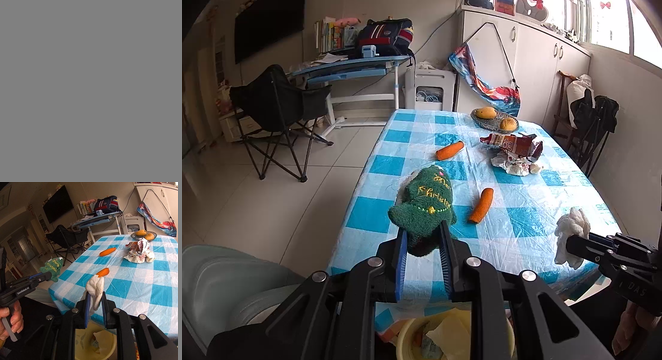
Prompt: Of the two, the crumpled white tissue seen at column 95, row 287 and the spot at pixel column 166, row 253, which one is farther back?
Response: The spot at pixel column 166, row 253

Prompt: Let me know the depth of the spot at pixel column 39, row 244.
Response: 3.83 m

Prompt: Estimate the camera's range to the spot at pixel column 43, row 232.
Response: 2.79 m

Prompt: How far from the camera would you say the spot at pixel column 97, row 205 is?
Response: 0.91 m

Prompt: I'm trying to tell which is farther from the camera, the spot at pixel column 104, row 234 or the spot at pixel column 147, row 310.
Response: The spot at pixel column 104, row 234

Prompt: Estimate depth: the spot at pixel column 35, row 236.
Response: 3.53 m

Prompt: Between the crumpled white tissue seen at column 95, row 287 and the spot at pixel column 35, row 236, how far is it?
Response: 4.82 m

